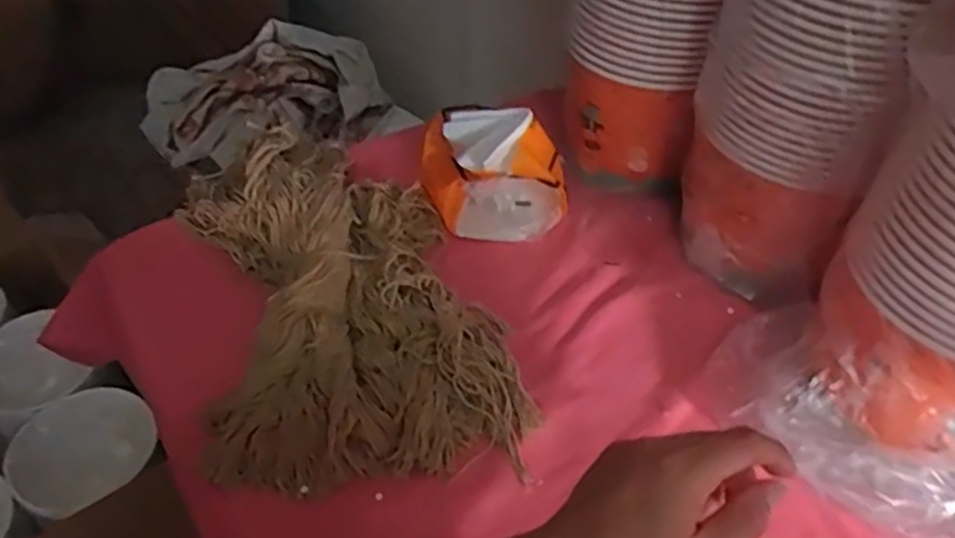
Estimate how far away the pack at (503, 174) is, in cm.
69.6
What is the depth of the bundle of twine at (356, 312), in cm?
61.0
